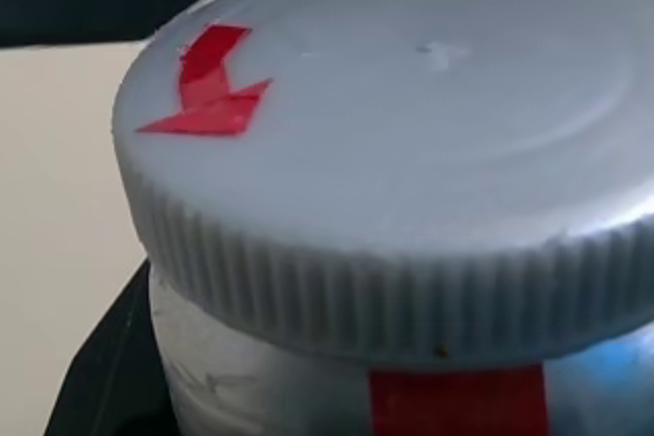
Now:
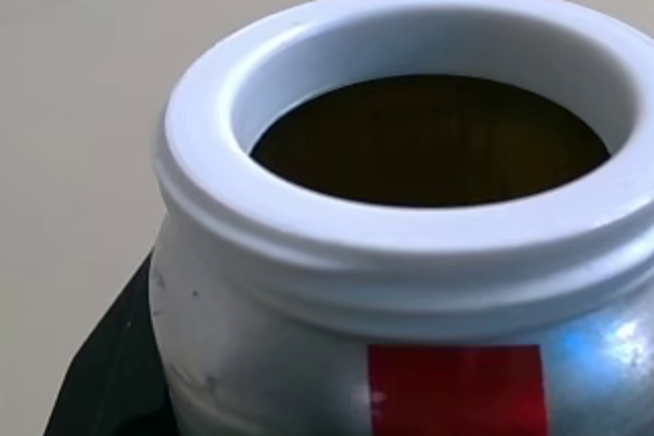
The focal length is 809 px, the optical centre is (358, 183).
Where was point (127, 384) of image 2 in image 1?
on the gripper
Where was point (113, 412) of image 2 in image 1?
on the gripper
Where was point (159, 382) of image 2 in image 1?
on the gripper
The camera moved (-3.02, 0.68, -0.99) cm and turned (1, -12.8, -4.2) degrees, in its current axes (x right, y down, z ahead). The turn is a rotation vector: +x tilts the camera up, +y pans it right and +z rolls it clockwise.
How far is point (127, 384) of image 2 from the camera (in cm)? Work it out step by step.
Match in image 1: it moves with the camera, so can't triangulate
Depth by eye ≈ 8.4 cm
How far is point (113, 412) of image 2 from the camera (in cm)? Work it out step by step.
Match in image 1: it moves with the camera, so can't triangulate
Depth by eye ≈ 8.1 cm
